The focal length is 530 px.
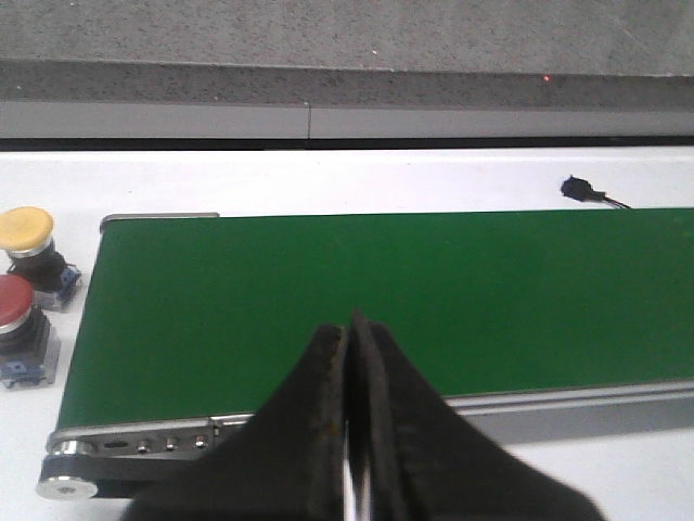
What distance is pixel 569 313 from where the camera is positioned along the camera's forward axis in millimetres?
352

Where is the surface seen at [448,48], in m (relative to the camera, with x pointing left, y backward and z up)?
(-0.102, -0.543, 0.191)

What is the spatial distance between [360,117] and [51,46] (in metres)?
0.287

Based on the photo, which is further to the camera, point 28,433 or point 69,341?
point 69,341

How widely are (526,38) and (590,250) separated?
0.288 m

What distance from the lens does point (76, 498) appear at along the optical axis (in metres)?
0.266

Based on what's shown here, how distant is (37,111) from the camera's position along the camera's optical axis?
19.44 inches

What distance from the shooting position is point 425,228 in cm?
39.4

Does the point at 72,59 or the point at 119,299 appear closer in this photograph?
the point at 119,299

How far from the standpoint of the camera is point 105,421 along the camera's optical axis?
0.893 feet

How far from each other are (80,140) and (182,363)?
32.8 centimetres

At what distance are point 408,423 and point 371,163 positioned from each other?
0.491 m

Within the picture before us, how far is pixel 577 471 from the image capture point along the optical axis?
34.9cm

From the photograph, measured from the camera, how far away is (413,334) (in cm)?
32.9

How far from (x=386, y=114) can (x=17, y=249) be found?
1.154ft

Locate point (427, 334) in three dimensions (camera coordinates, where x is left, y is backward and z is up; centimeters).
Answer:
(-5.0, -33.0, -6.1)

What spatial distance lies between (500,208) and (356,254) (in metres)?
0.214

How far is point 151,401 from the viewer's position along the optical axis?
28.3 centimetres

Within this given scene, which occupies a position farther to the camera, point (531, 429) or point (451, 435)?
point (531, 429)

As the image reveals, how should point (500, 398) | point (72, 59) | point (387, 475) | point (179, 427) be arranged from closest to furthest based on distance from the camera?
1. point (387, 475)
2. point (179, 427)
3. point (500, 398)
4. point (72, 59)

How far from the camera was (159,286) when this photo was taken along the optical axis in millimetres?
335

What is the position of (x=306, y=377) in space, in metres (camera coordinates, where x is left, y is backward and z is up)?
(0.007, -0.091, -0.024)

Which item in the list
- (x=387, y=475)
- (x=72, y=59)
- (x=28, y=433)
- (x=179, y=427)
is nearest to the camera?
(x=387, y=475)
